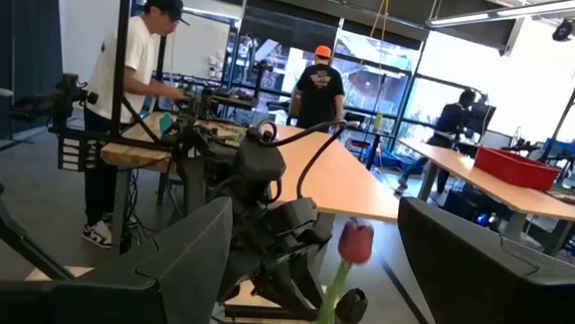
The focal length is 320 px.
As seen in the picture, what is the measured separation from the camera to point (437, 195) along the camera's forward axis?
395.3 centimetres

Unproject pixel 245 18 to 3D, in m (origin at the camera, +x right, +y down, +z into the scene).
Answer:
(-0.609, -2.081, 4.680)

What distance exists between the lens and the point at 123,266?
6.3 centimetres

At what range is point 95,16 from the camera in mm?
3878

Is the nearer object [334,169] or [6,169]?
[334,169]

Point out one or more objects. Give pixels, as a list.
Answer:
- tallest bud (354,242)

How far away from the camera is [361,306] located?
1.340ft

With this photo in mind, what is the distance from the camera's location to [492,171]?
2.862 meters

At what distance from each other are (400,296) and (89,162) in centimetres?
218.6

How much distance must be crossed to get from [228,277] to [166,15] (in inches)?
77.84

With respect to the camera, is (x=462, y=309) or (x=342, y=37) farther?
(x=342, y=37)

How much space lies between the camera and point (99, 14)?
387.8 centimetres

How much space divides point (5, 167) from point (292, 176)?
2.765m

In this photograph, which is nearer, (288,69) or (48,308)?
(48,308)

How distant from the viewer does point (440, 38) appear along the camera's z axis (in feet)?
16.275

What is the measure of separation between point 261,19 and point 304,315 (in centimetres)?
488.7

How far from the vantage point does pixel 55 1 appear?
11.771ft

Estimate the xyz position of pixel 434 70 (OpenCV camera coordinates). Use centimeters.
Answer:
(233.0, -145.3, 505.6)
